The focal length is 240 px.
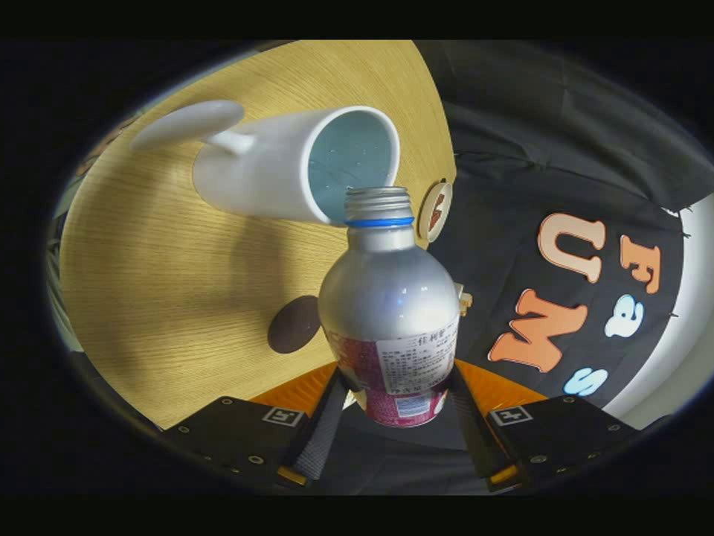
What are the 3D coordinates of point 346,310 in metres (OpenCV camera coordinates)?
(-0.004, 0.020, 0.097)

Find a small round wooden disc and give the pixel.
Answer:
(436, 211)

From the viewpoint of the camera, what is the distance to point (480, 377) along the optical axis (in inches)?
4.05

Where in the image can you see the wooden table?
[155,284]

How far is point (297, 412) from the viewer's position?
7.6 cm

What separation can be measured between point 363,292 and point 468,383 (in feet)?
0.260

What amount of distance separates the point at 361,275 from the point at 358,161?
84 millimetres

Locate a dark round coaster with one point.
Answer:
[293,324]

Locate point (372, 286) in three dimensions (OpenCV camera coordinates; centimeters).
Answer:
(0.6, 0.8, 9.3)

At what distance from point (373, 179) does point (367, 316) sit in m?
0.092

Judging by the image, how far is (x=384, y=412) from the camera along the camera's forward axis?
120mm

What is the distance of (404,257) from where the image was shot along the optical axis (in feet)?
0.317

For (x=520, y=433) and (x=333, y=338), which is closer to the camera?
(x=520, y=433)

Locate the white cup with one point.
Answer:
(296, 168)

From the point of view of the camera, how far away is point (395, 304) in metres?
0.090

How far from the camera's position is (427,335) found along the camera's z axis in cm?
9.3

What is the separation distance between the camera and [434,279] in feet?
0.314

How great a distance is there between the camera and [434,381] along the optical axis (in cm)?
11.0

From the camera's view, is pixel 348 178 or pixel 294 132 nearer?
pixel 294 132

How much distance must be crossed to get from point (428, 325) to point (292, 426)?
0.072 m

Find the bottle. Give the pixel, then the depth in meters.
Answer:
(391,313), 0.090 meters

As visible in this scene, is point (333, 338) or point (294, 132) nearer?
point (294, 132)
